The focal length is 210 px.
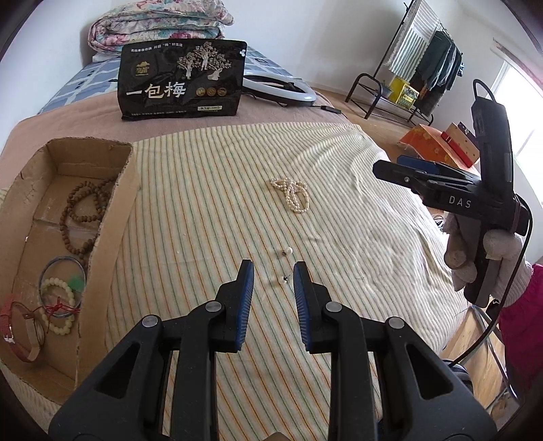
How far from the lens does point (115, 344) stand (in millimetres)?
118

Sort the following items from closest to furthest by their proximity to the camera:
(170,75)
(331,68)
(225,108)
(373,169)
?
1. (373,169)
2. (170,75)
3. (225,108)
4. (331,68)

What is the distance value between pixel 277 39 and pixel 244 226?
5.694ft

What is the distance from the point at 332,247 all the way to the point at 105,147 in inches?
11.82

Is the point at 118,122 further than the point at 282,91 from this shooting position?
No

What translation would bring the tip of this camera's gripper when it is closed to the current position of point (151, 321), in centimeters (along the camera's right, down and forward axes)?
(-4.6, 0.6, -6.8)

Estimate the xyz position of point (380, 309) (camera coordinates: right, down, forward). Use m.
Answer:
(0.133, 0.118, 0.214)

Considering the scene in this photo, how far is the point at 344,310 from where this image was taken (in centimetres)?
7.2

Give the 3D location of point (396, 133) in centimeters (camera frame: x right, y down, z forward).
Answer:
(122.9, -80.0, 170.6)

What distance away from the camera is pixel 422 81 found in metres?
1.54

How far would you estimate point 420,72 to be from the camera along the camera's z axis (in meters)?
1.38

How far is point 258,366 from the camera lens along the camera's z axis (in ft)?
0.49

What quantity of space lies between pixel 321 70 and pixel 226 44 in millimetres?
1805

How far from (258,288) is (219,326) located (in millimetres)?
133

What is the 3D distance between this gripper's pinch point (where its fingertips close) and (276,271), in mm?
86

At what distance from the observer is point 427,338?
198mm

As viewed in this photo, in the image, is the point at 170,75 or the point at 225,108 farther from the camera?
the point at 225,108

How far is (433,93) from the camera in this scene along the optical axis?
1542 mm

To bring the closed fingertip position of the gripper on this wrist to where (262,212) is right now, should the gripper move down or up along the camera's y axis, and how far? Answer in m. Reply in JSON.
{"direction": "up", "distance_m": 0.037}

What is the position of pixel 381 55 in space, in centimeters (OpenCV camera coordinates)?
(119.2, -172.5, 154.8)

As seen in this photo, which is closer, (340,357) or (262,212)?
(340,357)

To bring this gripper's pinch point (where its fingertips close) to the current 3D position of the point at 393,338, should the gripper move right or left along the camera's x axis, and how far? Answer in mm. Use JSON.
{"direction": "right", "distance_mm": 42}

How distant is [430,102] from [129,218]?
9.156ft

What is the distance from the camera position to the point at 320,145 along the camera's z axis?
0.38 metres

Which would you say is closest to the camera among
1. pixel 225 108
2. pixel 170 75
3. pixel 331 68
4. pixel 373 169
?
pixel 373 169

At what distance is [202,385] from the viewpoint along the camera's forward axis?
0.130ft

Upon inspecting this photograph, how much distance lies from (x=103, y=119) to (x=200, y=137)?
227 mm
